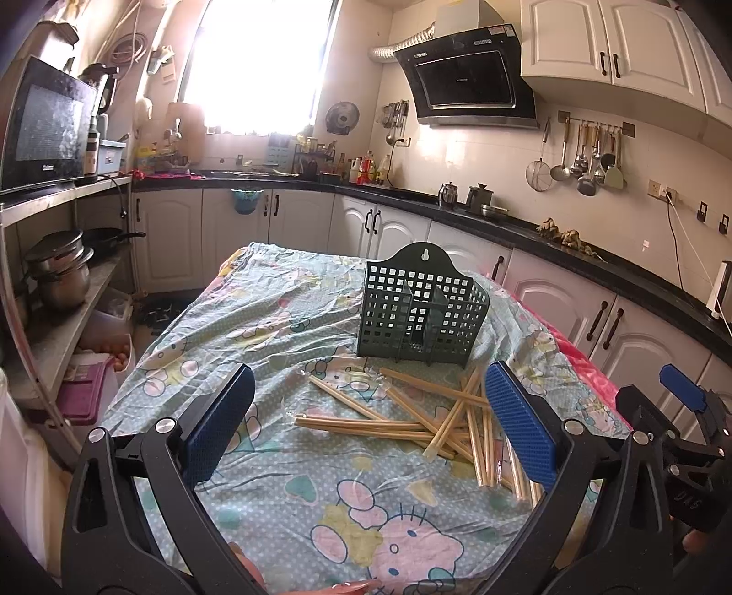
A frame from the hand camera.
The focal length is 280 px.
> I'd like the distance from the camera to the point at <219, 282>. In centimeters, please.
Looks like 53.6 centimeters.
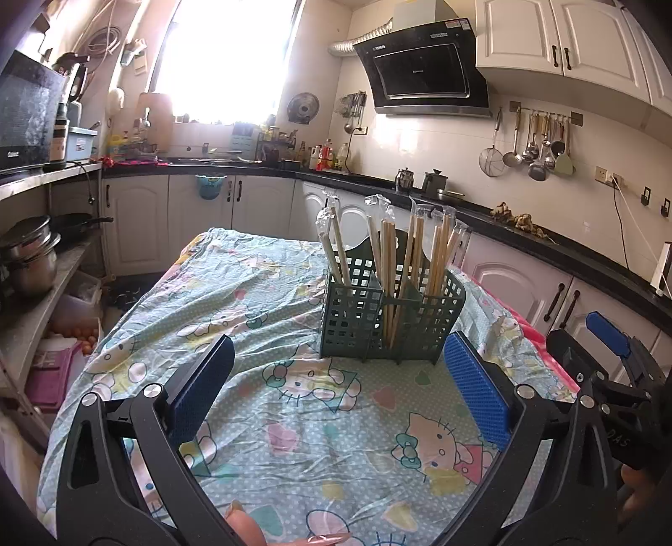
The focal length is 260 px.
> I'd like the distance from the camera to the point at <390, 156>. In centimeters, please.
Looks like 168.8 centimeters.
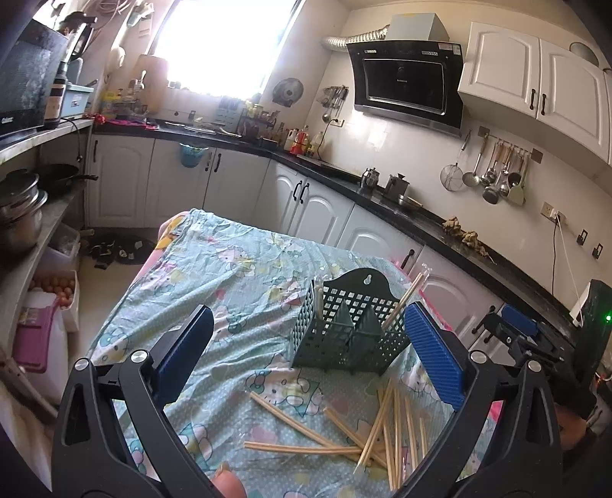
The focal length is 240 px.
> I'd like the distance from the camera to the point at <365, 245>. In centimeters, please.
Looks like 103.6 centimeters.
